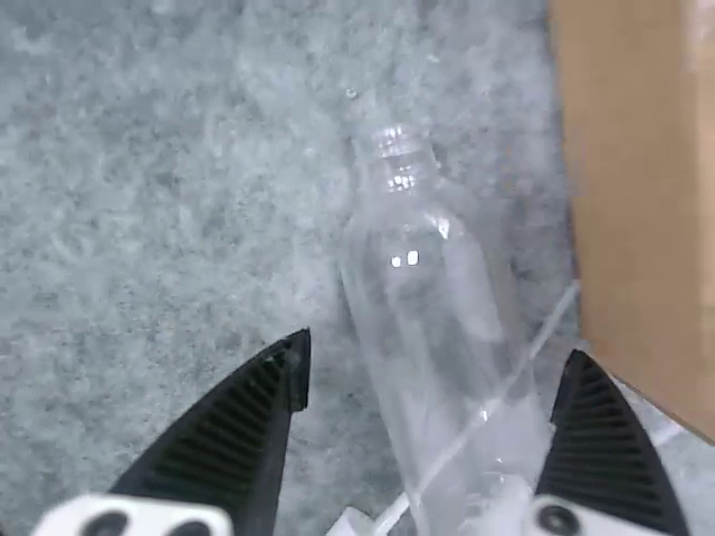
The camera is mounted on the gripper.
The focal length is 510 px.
[request] Give the depth of the spot at pixel (x=310, y=163) relative to the camera. In millimeters, please. Leave out the unit.
[reply] 141
[request] From where this photo was taken, how far away is the spot at pixel (x=179, y=27) in millimeters? Leave out the unit.
[reply] 124
[request] Which one is more in the foreground, the spot at pixel (x=632, y=450) or the spot at pixel (x=169, y=266)?
[reply] spot at pixel (x=632, y=450)
[request] Compute the norm of the vector from the spot at pixel (x=483, y=46) to the spot at pixel (x=96, y=441). In millimeters, please. Leave out the unit.
[reply] 159
[request] depth from camera for the spot at pixel (x=372, y=352)
In millimeters, please. Leave out the unit.
[reply] 160
